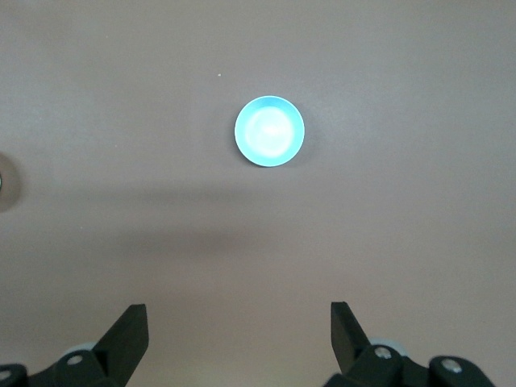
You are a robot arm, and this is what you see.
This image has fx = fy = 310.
From the end effector fingertips to the blue bowl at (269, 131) it is 44 centimeters.
